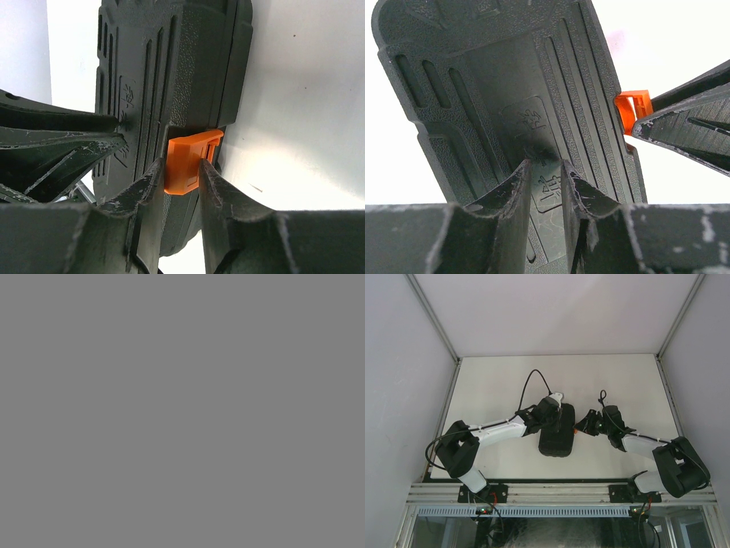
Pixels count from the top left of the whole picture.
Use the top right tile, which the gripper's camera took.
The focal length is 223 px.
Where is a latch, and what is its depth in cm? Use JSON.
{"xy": [628, 111], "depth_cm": 15.5}
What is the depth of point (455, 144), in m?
0.13
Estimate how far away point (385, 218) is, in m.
0.03
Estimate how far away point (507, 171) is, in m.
0.14
